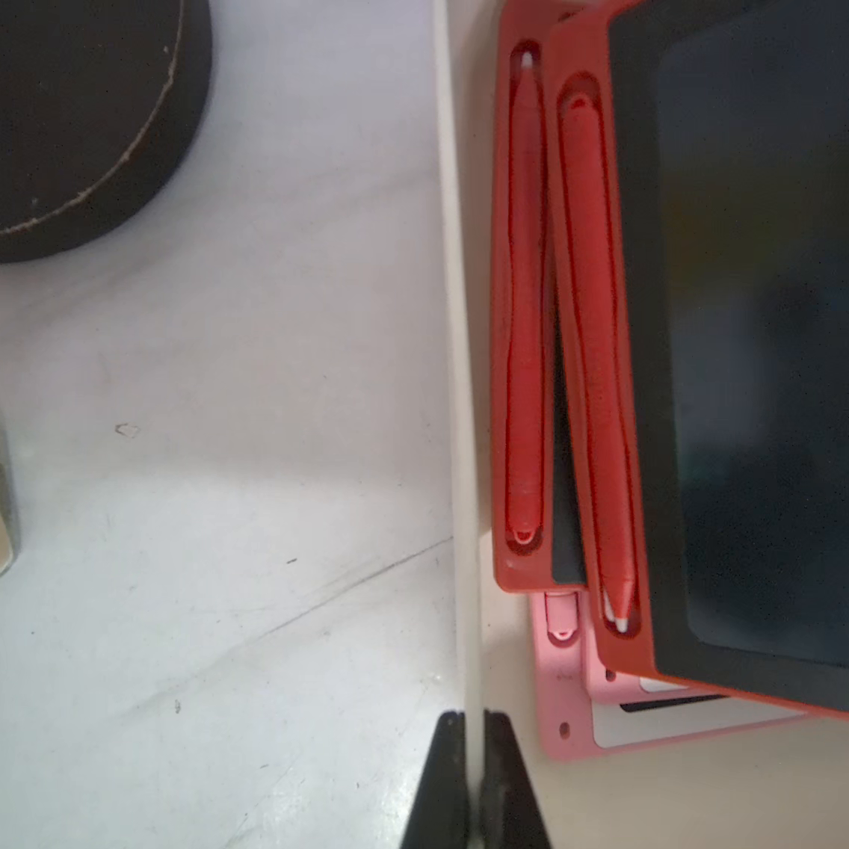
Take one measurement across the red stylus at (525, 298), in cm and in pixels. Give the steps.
Actual size ≈ 12.1 cm
Endpoints: (524, 552), (527, 49)
Apparent size = √((527 − 524)² + (552 − 49)²) = 503 px
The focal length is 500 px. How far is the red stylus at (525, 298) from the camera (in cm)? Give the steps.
Distance = focal length × actual size ÷ apparent size = 500 × 12.1 ÷ 503 = 12.0 cm
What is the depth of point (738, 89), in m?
0.110
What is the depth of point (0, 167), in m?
0.120
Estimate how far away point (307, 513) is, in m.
0.151
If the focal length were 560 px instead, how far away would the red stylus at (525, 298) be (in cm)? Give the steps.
Distance = focal length × actual size ÷ apparent size = 560 × 12.1 ÷ 503 = 13.5 cm
